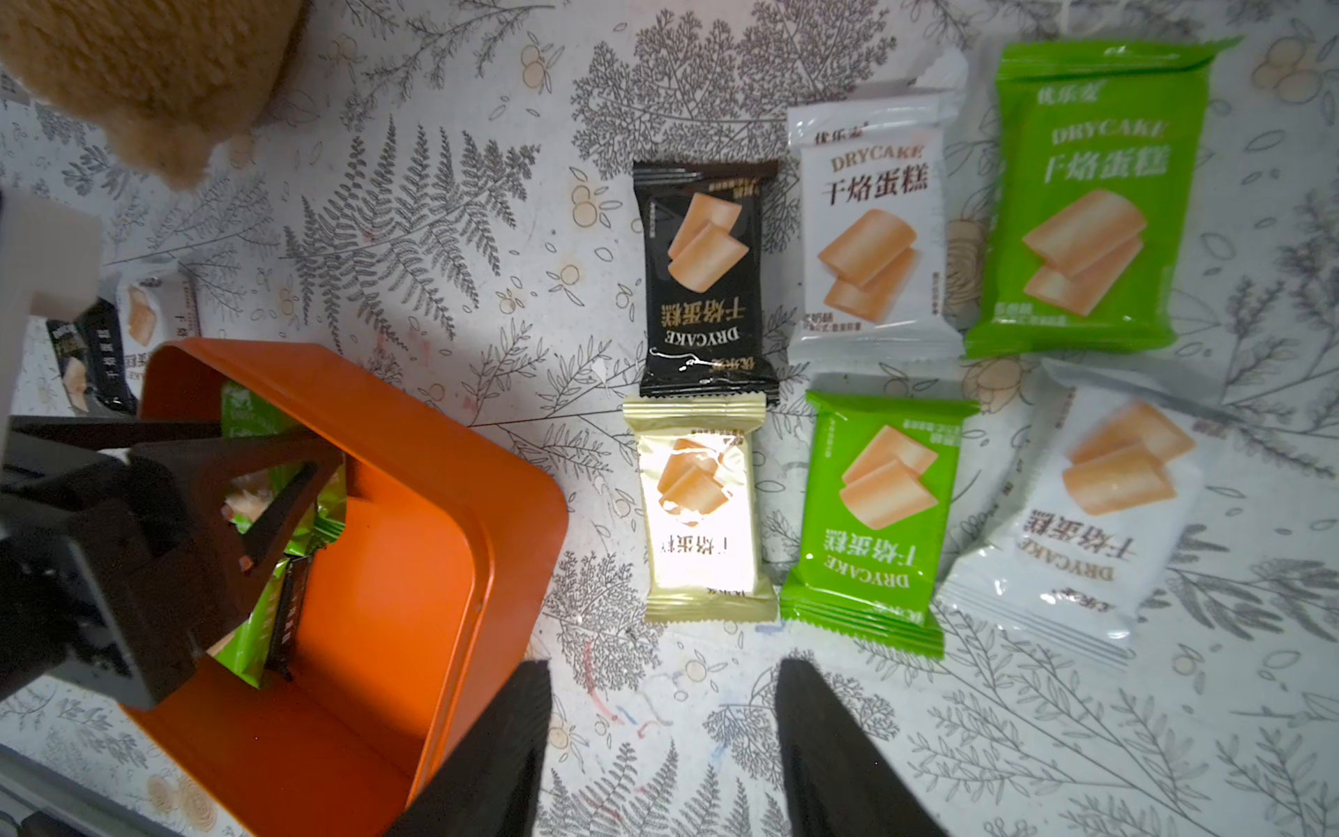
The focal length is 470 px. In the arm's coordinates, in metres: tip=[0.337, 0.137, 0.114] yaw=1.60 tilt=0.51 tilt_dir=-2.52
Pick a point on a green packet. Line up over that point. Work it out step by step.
Green packet: pixel (1099, 102)
Spot straight below the gripper: (732, 554)
Offset right in the image ≈ 0.103 m
Offset up in the image ≈ 0.132 m
Image right, in the arm's axes = (cos(yaw), sin(yaw)) = (cos(1.60), sin(1.60)) = (-0.029, 1.000)
Image up, in the arm's axes = (-sin(yaw), cos(yaw)) = (-1.000, -0.029)
Move = offset right × image right + offset up × image up = 0.103 × (-0.029, 1.000) + 0.132 × (-1.000, -0.029) = (-0.135, 0.099) m
New position = tip + move = (0.337, 0.137) + (-0.135, 0.099) = (0.202, 0.236) m
Distance to move = √((-0.135)² + 0.099²) = 0.167 m
Already lined up (within 0.02 m)? 0.167 ≥ 0.02, so no
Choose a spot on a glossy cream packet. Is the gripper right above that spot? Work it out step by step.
Glossy cream packet: pixel (694, 446)
Spot straight below the gripper: (732, 554)
Offset right in the image ≈ -0.013 m
Offset up in the image ≈ 0.037 m
Image right, in the arm's axes = (cos(yaw), sin(yaw)) = (cos(1.60), sin(1.60)) = (-0.029, 1.000)
Image up, in the arm's axes = (-sin(yaw), cos(yaw)) = (-1.000, -0.029)
Move = offset right × image right + offset up × image up = -0.013 × (-0.029, 1.000) + 0.037 × (-1.000, -0.029) = (-0.037, -0.014) m
New position = tip + move = (0.337, 0.137) + (-0.037, -0.014) = (0.300, 0.123) m
Distance to move = √((-0.037)² + (-0.014)²) = 0.040 m
Lined up (within 0.02 m)? 0.040 ≥ 0.02, so no
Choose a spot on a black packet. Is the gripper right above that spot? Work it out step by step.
Black packet: pixel (704, 326)
Spot straight below the gripper: (732, 554)
Offset right in the image ≈ -0.010 m
Offset up in the image ≈ 0.077 m
Image right, in the arm's axes = (cos(yaw), sin(yaw)) = (cos(1.60), sin(1.60)) = (-0.029, 1.000)
Image up, in the arm's axes = (-sin(yaw), cos(yaw)) = (-1.000, -0.029)
Move = offset right × image right + offset up × image up = -0.010 × (-0.029, 1.000) + 0.077 × (-1.000, -0.029) = (-0.077, -0.012) m
New position = tip + move = (0.337, 0.137) + (-0.077, -0.012) = (0.260, 0.125) m
Distance to move = √((-0.077)² + (-0.012)²) = 0.078 m
Lined up (within 0.02 m)? 0.078 ≥ 0.02, so no
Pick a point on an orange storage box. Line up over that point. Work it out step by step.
Orange storage box: pixel (314, 754)
Spot straight below the gripper: (732, 554)
Offset right in the image ≈ -0.218 m
Offset up in the image ≈ -0.121 m
Image right, in the arm's axes = (cos(yaw), sin(yaw)) = (cos(1.60), sin(1.60)) = (-0.029, 1.000)
Image up, in the arm's axes = (-sin(yaw), cos(yaw)) = (-1.000, -0.029)
Move = offset right × image right + offset up × image up = -0.218 × (-0.029, 1.000) + (-0.121) × (-1.000, -0.029) = (0.127, -0.214) m
New position = tip + move = (0.337, 0.137) + (0.127, -0.214) = (0.464, -0.077) m
Distance to move = √(0.127² + (-0.214)²) = 0.249 m
Already lined up (within 0.02 m)? 0.249 ≥ 0.02, so no
